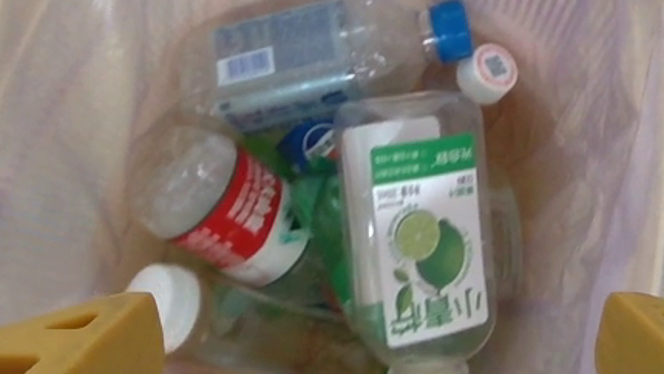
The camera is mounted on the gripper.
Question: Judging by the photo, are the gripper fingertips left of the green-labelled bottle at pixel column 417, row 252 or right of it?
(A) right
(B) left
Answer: B

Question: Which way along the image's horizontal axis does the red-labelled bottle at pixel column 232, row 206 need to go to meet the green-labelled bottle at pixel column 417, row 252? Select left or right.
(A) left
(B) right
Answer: B

